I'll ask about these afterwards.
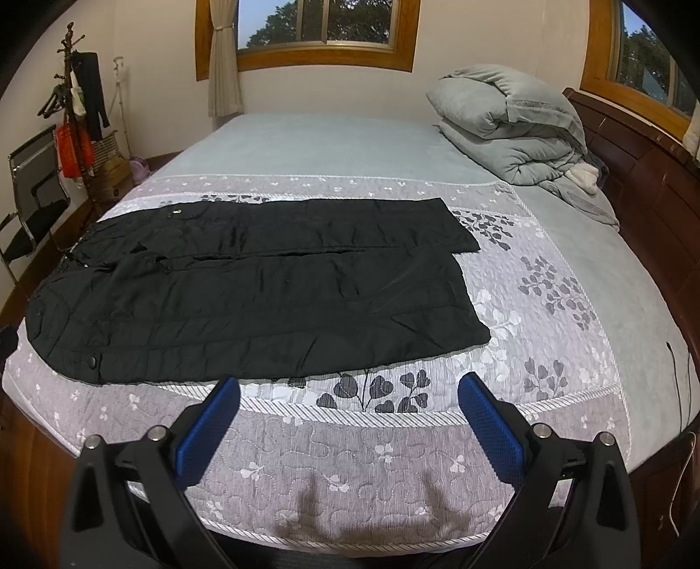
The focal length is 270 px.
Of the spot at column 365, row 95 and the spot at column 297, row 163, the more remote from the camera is the spot at column 365, row 95.
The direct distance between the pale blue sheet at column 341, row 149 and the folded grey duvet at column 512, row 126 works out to 693 mm.
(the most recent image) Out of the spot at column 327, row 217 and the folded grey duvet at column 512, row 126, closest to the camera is the spot at column 327, row 217.
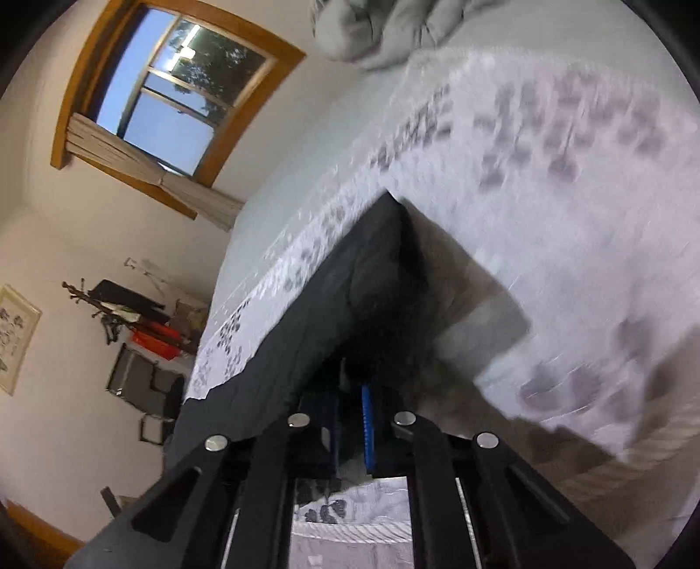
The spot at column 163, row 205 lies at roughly 2020 mm from the camera.
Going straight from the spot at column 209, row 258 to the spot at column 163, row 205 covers 763 mm.
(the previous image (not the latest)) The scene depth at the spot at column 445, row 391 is 299 mm.
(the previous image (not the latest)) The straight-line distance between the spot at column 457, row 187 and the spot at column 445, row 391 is 631 mm.
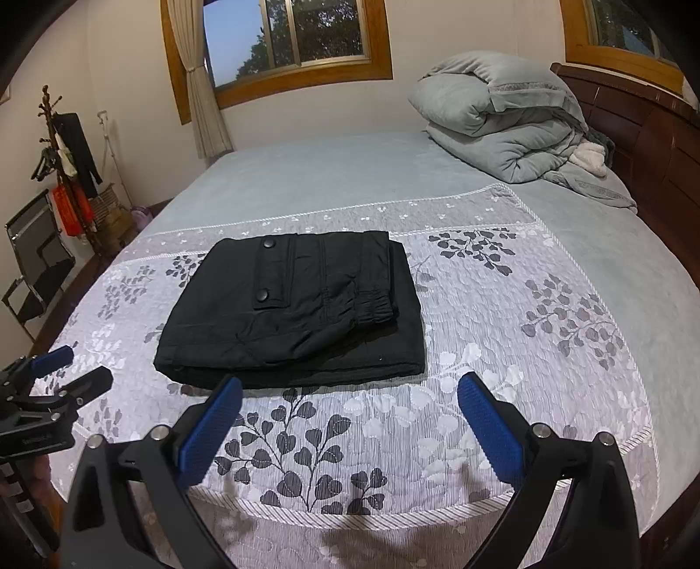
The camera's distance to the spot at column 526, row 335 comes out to 309 mm.
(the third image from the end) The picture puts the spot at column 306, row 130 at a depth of 1072 mm.
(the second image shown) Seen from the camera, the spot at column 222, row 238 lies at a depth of 2391 mm.
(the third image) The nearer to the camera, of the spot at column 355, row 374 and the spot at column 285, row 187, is the spot at column 355, row 374.
